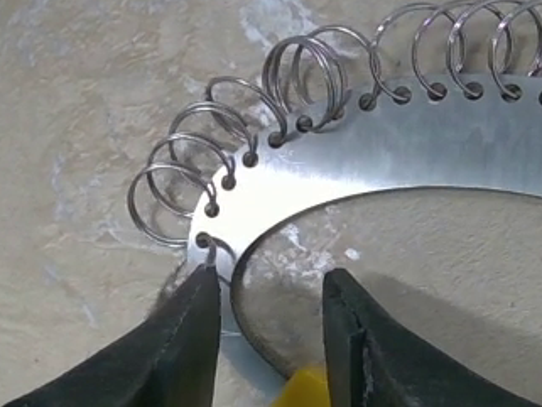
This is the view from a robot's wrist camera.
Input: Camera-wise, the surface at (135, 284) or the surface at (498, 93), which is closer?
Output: surface at (498, 93)
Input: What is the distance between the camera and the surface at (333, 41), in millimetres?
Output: 168
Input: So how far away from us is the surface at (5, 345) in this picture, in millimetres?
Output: 190
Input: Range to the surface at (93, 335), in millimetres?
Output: 181
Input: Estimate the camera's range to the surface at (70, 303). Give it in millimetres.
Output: 185
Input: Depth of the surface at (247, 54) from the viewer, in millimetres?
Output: 175
